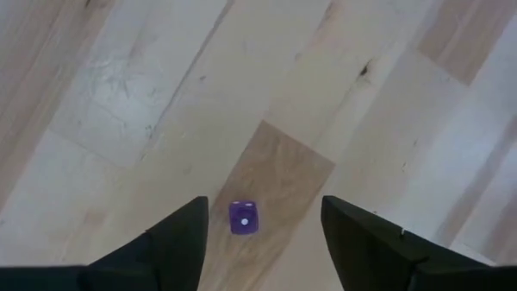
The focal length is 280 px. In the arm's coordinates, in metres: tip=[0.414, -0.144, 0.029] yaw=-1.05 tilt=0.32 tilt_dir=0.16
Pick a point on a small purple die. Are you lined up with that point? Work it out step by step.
Small purple die: pixel (244, 215)
Going straight down, the gripper lands at: (255, 191)
Error right in the image ≈ -0.008 m
Error up in the image ≈ -0.009 m
Image right, in the arm's axes = (cos(yaw), sin(yaw)) = (cos(-1.05), sin(-1.05)) = (0.498, -0.867)
Image up, in the arm's axes = (-sin(yaw), cos(yaw)) = (0.867, 0.498)
Move = error right * image right + error up * image up = -0.008 * (0.498, -0.867) + (-0.009) * (0.867, 0.498) = (-0.012, 0.002) m
Goal = tip + move = (0.414, -0.144) + (-0.012, 0.002) = (0.402, -0.142) m
Length of the move = sqrt((-0.012)^2 + 0.002^2) = 0.012 m
Lined up (within 0.02 m)? 0.012 < 0.02, so yes
